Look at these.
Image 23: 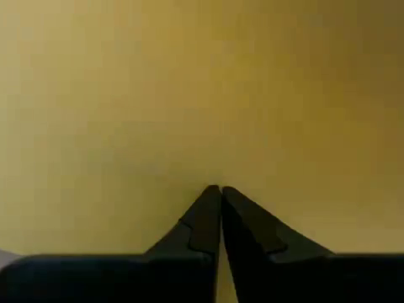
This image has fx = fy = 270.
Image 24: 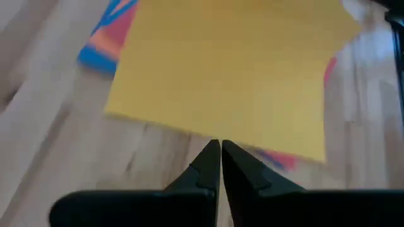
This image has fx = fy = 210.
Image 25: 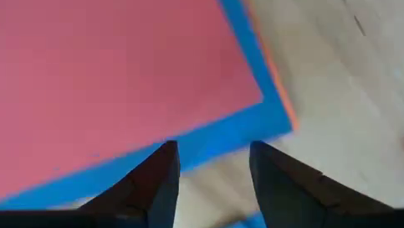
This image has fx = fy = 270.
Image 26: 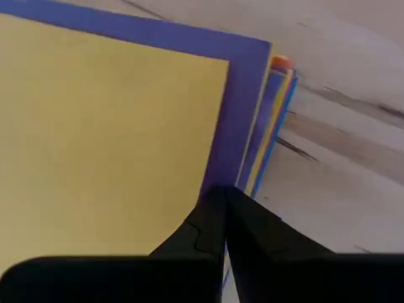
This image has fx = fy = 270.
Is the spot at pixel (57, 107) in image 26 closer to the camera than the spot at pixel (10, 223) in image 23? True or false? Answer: False
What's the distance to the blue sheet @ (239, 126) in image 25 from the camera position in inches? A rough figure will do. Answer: ~6 inches
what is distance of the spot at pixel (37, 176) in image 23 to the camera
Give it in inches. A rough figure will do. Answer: ~3 inches
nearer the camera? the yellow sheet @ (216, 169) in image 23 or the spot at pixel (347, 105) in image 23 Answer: The yellow sheet @ (216, 169) in image 23
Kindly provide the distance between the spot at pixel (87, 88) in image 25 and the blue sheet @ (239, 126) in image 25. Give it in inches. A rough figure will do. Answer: ~3 inches
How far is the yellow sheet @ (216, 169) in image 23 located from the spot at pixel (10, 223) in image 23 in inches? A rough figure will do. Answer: ~3 inches
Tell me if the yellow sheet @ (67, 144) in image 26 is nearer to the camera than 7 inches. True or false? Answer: True
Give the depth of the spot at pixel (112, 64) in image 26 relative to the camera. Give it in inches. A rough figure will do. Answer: ~4 inches
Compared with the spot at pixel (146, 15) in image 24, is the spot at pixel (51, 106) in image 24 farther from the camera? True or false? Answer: False
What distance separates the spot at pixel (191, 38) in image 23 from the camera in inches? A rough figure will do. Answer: ~4 inches
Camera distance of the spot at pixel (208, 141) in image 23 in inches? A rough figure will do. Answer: ~4 inches
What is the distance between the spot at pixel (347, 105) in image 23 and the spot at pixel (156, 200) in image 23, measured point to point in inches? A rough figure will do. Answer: ~4 inches
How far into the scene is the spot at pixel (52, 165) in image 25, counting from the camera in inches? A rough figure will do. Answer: ~7 inches
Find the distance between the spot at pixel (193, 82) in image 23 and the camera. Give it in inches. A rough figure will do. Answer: ~4 inches
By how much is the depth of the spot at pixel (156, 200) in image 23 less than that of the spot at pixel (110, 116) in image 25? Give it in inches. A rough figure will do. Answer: 2 inches
